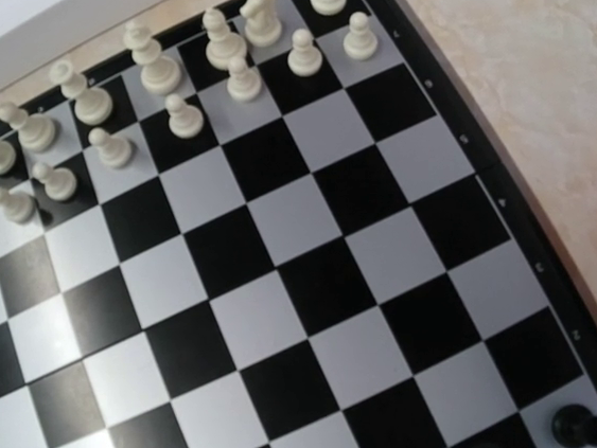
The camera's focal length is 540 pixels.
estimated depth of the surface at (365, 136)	24 centimeters
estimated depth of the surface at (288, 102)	25 centimeters
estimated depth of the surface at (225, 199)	24 centimeters
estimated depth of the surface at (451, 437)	20 centimeters
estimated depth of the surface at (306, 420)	21 centimeters
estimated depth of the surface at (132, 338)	22 centimeters
